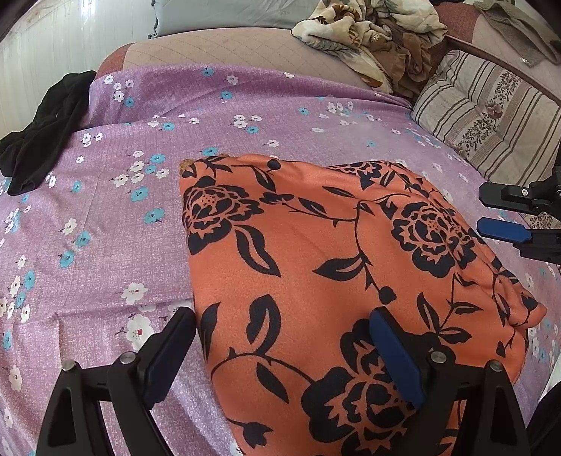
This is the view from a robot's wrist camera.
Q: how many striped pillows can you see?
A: just one
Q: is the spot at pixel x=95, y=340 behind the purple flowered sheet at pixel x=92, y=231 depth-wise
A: No.
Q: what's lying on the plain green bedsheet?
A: the sheet isn't plain green, it's purple with little white and blue flowers, and there's an orange floral piece of cloth lying on it.
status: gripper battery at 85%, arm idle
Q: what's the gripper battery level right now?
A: the gripper battery is at 85%.
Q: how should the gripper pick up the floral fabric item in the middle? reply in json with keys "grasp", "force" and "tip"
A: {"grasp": "pinch a fold or a loose edge", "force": "gentle", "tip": "lift slowly so the sheet underneath doesn't come along"}
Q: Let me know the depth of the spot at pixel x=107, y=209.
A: 20.6 centimeters.
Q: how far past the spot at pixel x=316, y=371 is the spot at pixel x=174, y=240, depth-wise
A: 10.2 centimeters.
